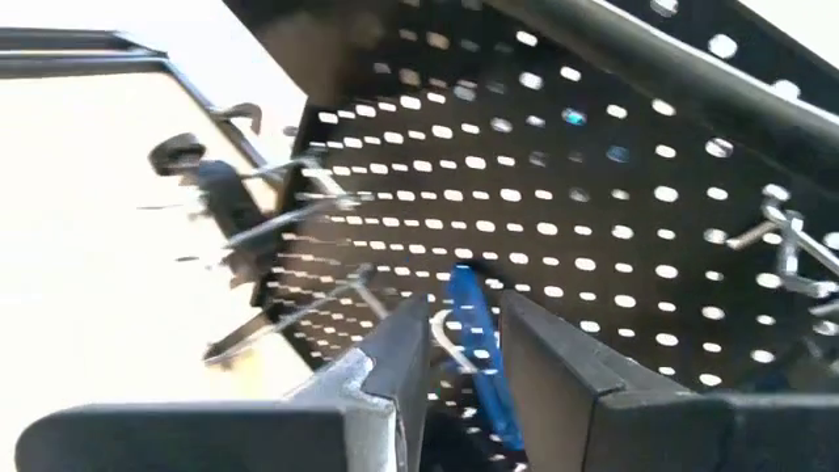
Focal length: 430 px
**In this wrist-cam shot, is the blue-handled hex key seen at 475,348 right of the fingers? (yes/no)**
yes

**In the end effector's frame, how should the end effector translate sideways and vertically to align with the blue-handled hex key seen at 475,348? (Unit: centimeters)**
right: 1.8 / down: 9.6

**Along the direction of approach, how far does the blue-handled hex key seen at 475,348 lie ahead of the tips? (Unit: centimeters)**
11.9

